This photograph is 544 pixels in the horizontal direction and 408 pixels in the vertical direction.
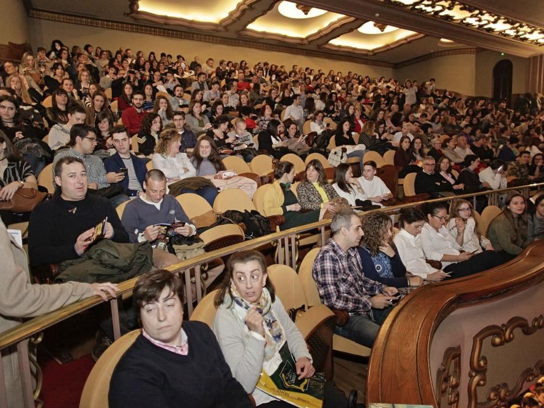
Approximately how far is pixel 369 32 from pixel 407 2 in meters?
5.89

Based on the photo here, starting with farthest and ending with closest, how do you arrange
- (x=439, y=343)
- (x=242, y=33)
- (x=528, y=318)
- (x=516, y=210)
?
(x=242, y=33)
(x=516, y=210)
(x=528, y=318)
(x=439, y=343)

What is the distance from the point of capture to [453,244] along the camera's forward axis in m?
3.44

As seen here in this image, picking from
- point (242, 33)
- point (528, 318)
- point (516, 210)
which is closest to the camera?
point (528, 318)

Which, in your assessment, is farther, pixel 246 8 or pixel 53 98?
pixel 246 8

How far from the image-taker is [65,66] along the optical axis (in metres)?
7.07

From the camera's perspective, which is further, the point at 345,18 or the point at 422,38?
the point at 422,38

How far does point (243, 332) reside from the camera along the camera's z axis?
1511 millimetres

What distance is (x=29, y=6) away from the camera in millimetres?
9501

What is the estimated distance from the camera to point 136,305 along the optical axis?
123 centimetres

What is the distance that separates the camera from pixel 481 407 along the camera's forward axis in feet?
6.02

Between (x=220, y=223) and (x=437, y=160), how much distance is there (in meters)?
4.75

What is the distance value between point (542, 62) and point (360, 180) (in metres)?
13.1

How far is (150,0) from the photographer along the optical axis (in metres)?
10.5

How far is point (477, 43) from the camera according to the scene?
37.9ft

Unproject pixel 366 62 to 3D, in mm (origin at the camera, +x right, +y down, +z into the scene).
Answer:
(4041, -6051, 16620)

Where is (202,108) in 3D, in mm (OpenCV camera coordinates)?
(-1130, -1558, 6357)

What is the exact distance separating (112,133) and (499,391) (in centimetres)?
330

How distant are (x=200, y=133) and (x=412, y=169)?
3021 millimetres

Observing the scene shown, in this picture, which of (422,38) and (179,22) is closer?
(179,22)

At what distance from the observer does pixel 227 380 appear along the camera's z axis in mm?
1349

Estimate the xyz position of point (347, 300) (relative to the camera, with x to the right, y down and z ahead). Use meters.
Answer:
(0.42, 0.53, 2.15)

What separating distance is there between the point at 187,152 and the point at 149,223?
6.55ft
